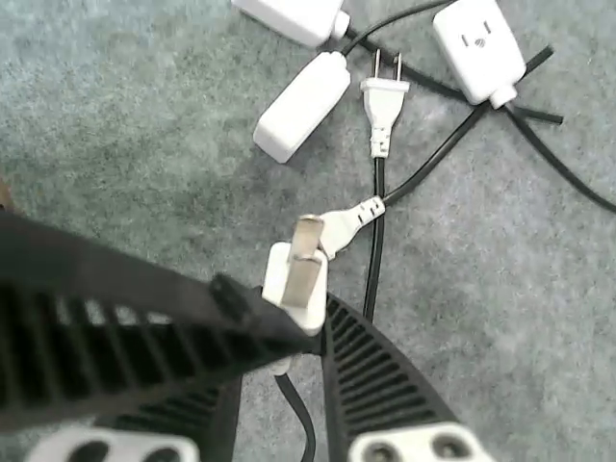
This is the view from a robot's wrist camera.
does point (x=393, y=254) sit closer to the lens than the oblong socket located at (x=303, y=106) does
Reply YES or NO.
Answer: NO
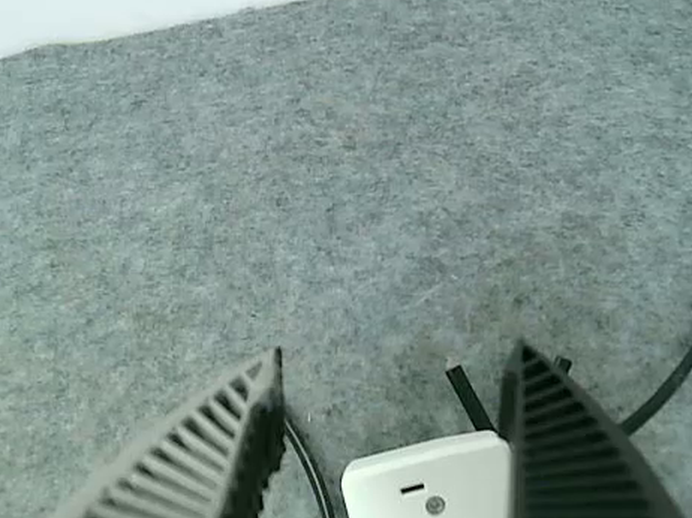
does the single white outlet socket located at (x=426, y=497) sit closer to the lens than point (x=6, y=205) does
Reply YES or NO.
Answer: YES
